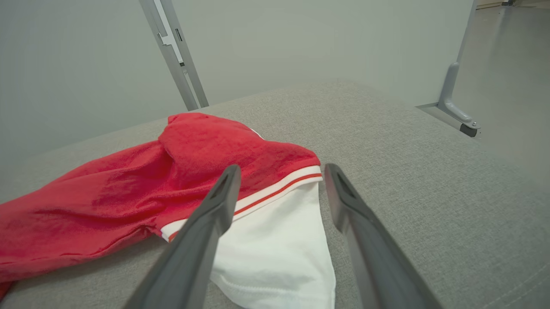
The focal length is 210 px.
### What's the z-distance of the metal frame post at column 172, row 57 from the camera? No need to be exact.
About 0.67 meters from the camera.

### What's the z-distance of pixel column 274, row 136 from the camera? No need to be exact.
About 0.31 meters from the camera.

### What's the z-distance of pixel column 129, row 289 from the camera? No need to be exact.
About 0.18 meters from the camera.

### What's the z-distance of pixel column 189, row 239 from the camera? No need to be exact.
About 0.07 meters from the camera.

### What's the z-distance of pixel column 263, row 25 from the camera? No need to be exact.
About 0.67 meters from the camera.

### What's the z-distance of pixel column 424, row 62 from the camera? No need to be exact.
About 0.78 meters from the camera.

